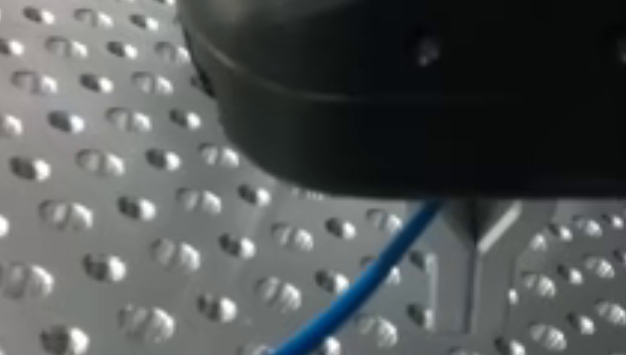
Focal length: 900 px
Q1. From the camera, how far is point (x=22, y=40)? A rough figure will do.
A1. I'd say 0.21 m.

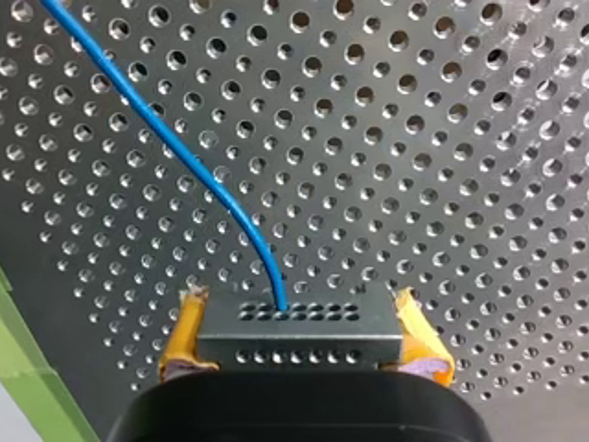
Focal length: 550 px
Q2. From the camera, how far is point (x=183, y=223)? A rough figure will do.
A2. I'd say 0.30 m.

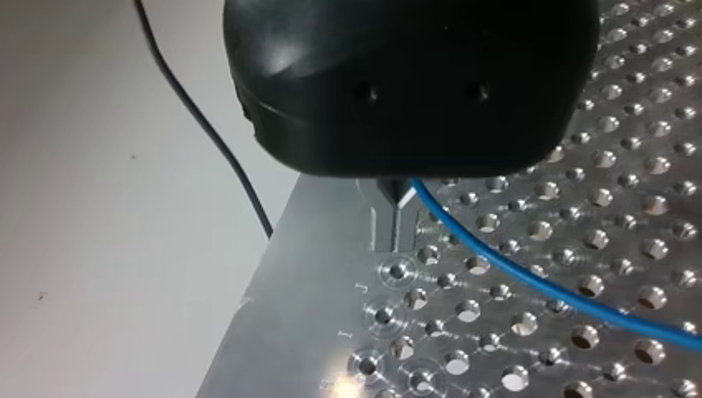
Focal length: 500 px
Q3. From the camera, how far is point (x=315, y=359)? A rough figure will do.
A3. I'd say 0.19 m.

